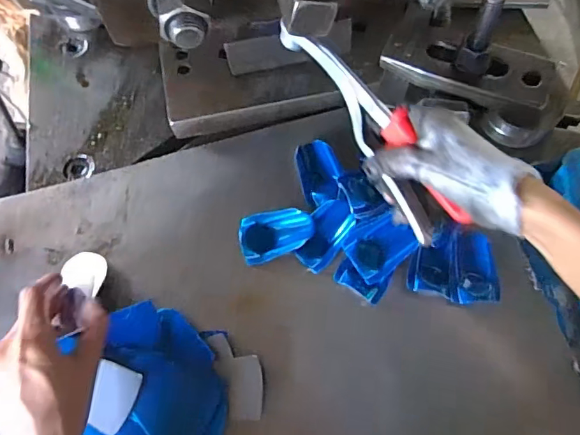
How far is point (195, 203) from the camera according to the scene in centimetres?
45.3

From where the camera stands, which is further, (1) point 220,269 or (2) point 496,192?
(1) point 220,269

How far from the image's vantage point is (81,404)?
337mm

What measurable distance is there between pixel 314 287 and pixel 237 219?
9.5 cm

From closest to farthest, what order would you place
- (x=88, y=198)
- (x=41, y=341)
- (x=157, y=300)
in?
1. (x=41, y=341)
2. (x=157, y=300)
3. (x=88, y=198)

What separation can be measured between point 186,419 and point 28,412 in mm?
110

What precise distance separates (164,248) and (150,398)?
126 mm

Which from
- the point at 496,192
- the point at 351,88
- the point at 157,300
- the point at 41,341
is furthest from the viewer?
the point at 157,300

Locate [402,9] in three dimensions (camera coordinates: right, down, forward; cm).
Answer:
(11.9, -22.1, 49.3)

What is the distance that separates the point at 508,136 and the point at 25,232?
0.47 meters

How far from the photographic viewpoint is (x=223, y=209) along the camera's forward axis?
1.475 feet

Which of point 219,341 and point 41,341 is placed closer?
point 41,341

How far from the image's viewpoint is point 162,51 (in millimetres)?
498

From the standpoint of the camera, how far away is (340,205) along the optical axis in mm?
427

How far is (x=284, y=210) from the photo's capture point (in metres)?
0.44

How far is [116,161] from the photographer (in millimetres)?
489

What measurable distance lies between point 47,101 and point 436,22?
1.385 feet

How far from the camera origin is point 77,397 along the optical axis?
0.34m

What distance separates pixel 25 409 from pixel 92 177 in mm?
229

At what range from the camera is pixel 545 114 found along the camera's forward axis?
0.43 m

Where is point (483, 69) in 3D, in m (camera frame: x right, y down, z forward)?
(0.179, -0.137, 0.429)

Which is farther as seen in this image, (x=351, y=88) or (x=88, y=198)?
(x=88, y=198)

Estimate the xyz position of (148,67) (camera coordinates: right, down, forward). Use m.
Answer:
(-0.154, -0.164, 0.527)
